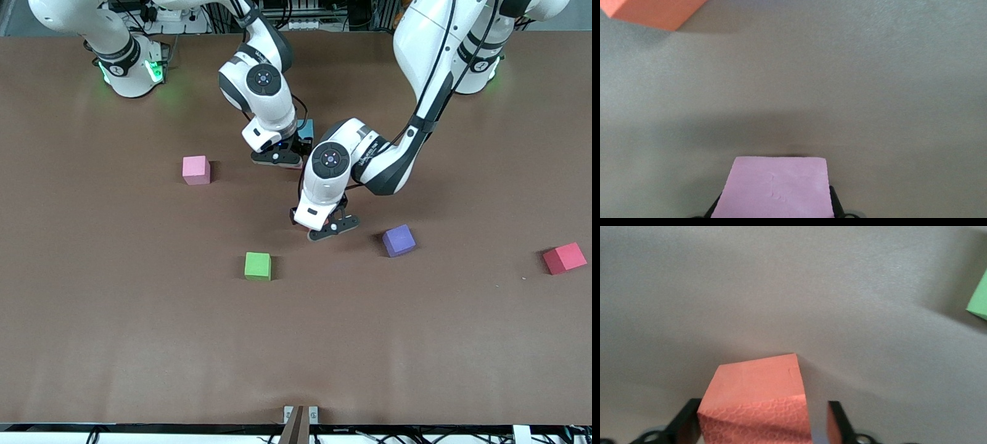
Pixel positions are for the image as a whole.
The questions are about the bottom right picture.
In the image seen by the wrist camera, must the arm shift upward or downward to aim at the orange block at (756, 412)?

up

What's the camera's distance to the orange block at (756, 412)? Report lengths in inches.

5 in

